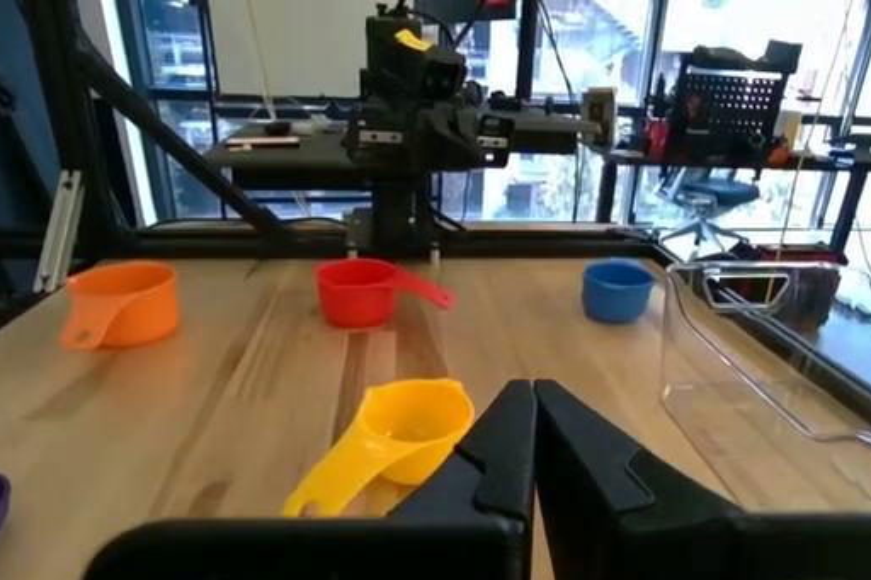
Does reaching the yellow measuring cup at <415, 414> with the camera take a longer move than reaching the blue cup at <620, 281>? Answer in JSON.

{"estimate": "no"}

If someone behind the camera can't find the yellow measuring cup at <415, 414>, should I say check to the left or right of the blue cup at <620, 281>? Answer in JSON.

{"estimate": "left"}

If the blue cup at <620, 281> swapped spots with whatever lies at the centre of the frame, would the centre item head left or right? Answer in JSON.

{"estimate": "right"}

